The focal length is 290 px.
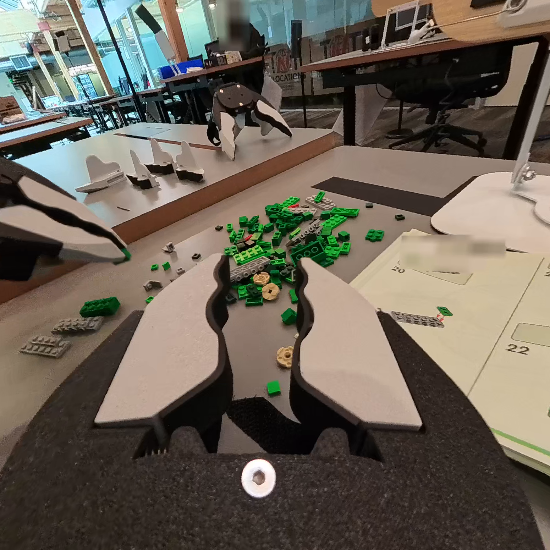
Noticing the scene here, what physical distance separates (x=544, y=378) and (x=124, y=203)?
1.651 feet

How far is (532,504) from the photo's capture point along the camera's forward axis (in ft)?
0.415

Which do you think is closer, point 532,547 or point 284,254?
point 532,547

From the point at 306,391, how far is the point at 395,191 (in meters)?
0.378

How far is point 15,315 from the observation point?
11.79 inches

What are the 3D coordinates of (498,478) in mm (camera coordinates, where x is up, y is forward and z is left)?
(-38, 55, -41)

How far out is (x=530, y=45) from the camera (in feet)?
8.863

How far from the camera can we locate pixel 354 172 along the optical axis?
46.6 cm

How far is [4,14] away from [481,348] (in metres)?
8.059

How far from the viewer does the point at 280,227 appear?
0.335m

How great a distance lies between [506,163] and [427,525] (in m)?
0.488

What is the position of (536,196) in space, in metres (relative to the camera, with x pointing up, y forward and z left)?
(0.080, 0.305, -0.264)

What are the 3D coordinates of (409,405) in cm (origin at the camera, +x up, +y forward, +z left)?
(-3.0, 6.6, -3.1)

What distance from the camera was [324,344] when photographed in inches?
3.21

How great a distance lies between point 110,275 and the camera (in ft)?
1.099

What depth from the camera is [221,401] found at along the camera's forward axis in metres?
0.072

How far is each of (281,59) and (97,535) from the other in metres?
5.977

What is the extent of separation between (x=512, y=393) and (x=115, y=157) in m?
0.911

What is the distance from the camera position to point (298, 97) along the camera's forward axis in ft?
16.614

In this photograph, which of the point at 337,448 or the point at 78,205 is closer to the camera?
the point at 337,448
